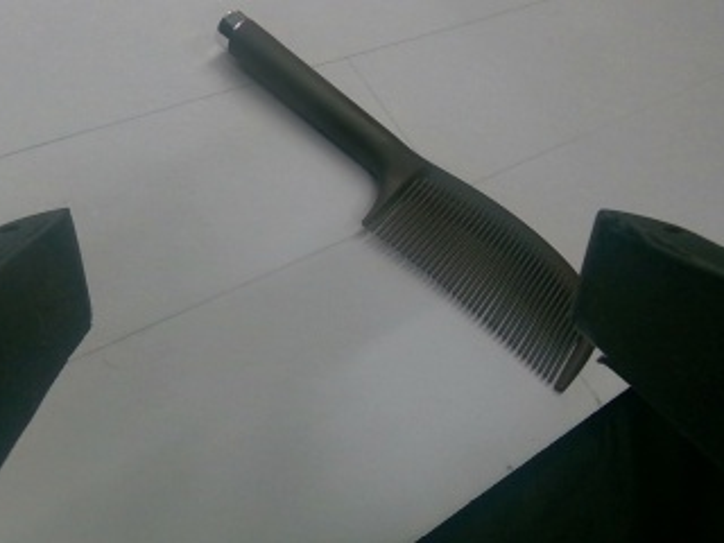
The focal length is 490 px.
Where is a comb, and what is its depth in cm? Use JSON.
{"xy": [431, 193], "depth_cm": 21.8}
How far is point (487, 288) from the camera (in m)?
0.209
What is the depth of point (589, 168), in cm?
24.8
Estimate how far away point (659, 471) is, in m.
0.186
